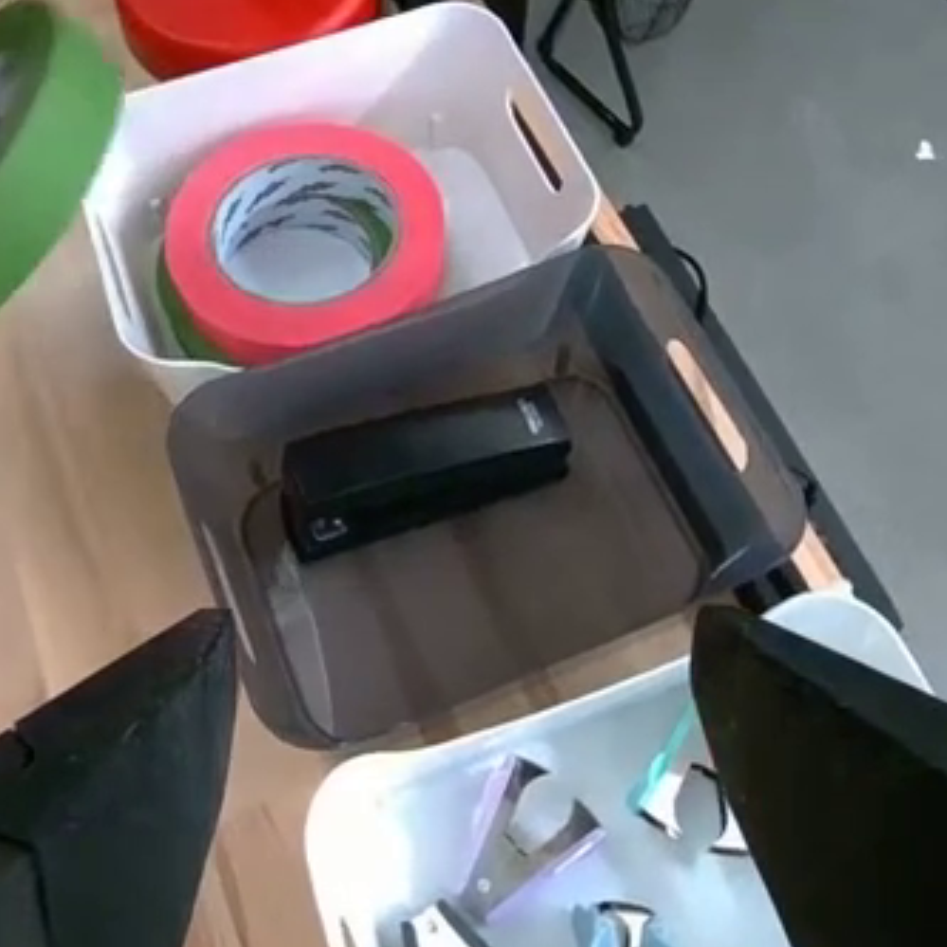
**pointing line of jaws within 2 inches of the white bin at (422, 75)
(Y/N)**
N.

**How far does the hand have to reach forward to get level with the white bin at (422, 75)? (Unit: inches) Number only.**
14.8

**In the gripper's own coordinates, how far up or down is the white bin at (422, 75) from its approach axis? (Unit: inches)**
3.3 up

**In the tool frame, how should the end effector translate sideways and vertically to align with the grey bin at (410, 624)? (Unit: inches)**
0.1 left / 5.1 down

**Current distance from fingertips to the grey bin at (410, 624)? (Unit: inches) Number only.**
10.7

